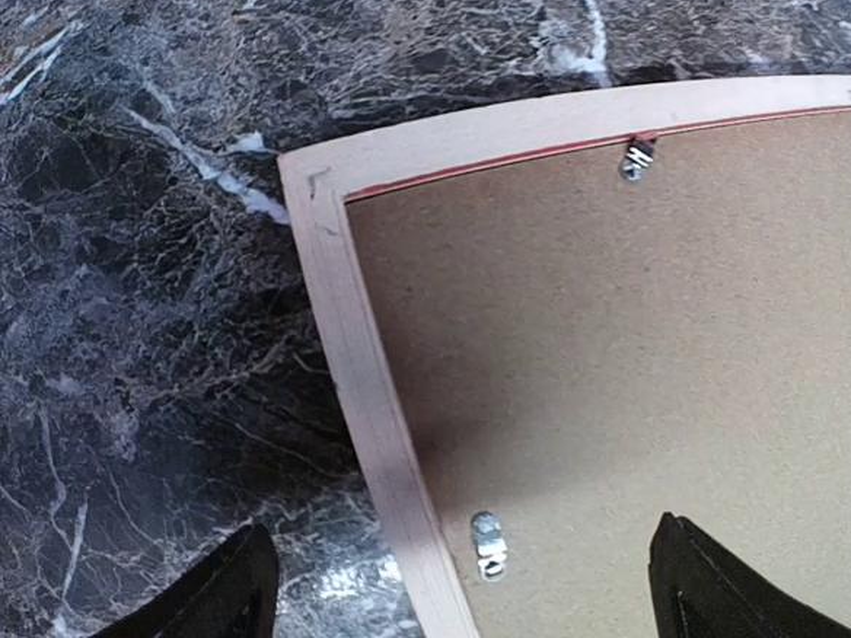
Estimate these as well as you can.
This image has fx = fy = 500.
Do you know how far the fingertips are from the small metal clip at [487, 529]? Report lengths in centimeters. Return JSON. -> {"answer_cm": 5.1}
